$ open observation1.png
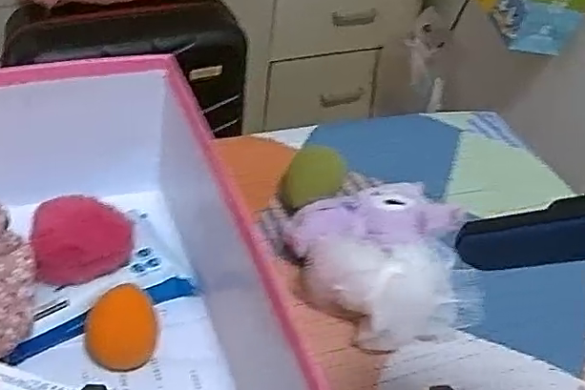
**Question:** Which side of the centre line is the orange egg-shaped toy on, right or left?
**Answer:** left

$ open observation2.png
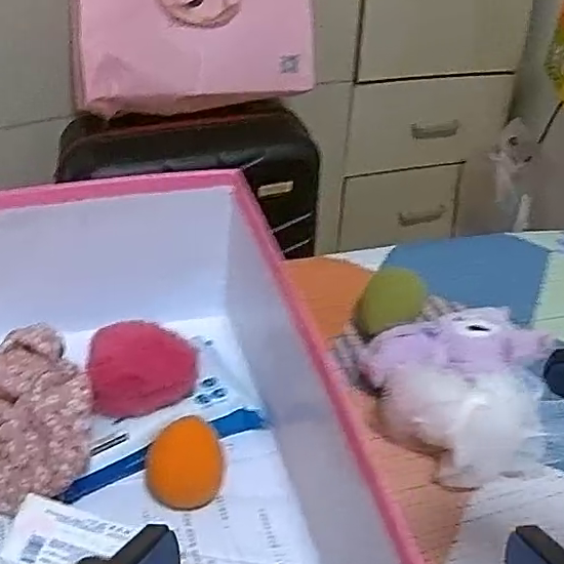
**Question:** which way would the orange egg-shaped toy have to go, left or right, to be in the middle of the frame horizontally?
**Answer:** right

